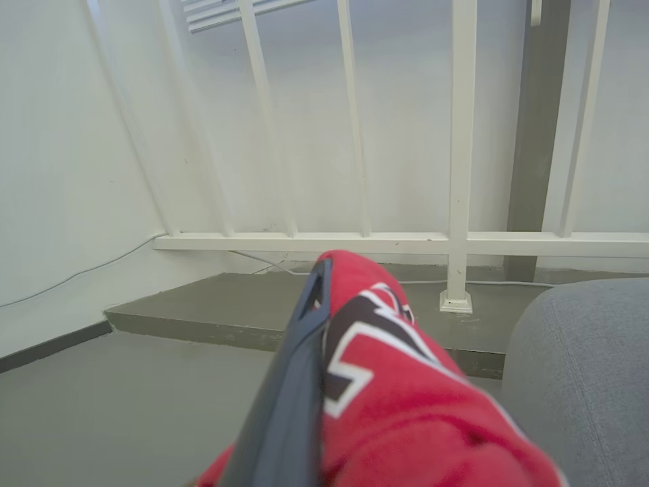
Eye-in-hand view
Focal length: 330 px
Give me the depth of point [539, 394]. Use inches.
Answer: 13 inches
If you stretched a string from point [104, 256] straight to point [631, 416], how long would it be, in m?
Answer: 1.12 metres
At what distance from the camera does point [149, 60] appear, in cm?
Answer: 82 centimetres
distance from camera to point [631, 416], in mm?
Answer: 251 millimetres
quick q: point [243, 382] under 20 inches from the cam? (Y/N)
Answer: N
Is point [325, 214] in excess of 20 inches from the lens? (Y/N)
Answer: Y
